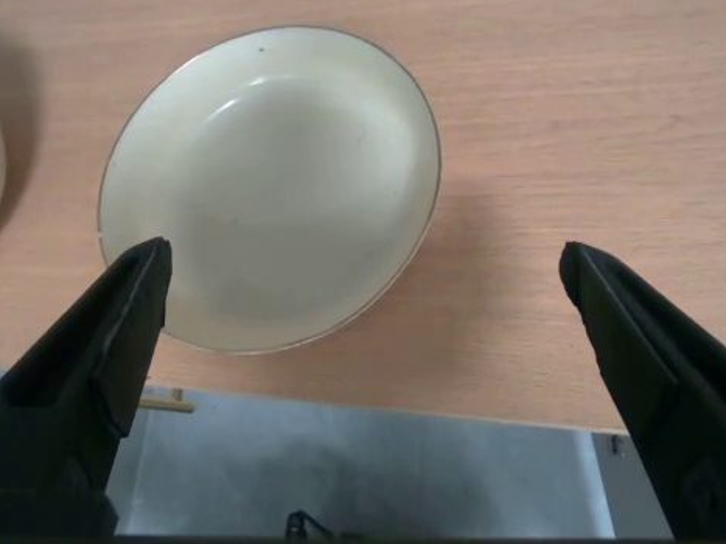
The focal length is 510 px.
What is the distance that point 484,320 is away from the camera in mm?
185

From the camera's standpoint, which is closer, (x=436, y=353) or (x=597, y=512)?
(x=436, y=353)

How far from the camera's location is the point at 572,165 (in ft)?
0.66

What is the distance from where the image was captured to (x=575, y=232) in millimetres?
192

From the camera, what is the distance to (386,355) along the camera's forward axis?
18.7 cm

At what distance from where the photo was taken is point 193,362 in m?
0.20

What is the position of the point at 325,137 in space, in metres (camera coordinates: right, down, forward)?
(-0.017, -0.059, 0.223)

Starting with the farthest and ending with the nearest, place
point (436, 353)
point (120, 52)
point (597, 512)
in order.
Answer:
1. point (597, 512)
2. point (120, 52)
3. point (436, 353)

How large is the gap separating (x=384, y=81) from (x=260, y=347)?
4.71 inches

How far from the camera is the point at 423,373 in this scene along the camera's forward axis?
0.18 meters

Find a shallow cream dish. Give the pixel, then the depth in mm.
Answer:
(272,185), 218 mm

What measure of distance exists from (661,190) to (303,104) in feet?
0.49

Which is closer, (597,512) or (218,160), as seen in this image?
(218,160)

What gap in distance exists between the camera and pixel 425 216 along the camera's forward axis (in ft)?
0.64

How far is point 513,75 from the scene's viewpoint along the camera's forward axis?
0.22 m

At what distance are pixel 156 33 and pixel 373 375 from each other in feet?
0.70

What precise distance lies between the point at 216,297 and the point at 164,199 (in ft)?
0.18

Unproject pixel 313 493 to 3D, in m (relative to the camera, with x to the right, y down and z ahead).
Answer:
(-0.089, 0.391, 0.900)
